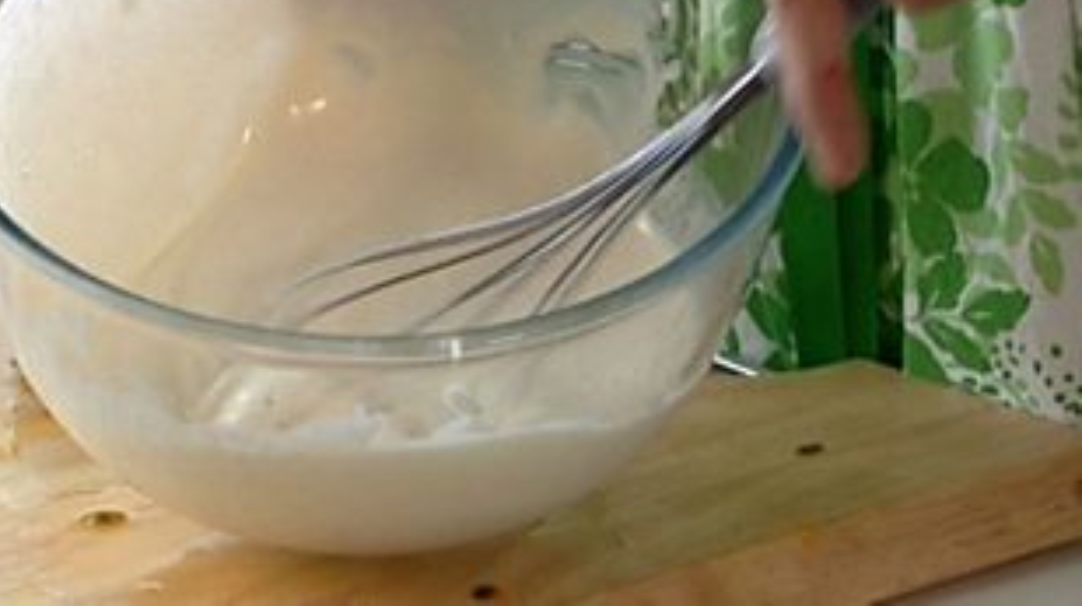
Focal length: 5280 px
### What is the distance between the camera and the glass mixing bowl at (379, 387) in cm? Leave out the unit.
130

